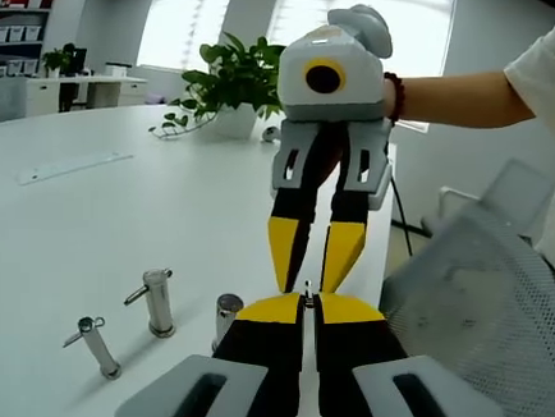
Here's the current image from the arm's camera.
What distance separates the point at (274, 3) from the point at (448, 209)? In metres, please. approximately 2.507 m
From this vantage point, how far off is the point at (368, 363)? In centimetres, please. approximately 6.4 cm
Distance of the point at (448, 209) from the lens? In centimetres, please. approximately 149.1 cm
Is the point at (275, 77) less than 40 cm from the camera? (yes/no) no
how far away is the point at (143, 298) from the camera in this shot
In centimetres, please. approximately 24.2 cm
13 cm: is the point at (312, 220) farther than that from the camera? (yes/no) yes
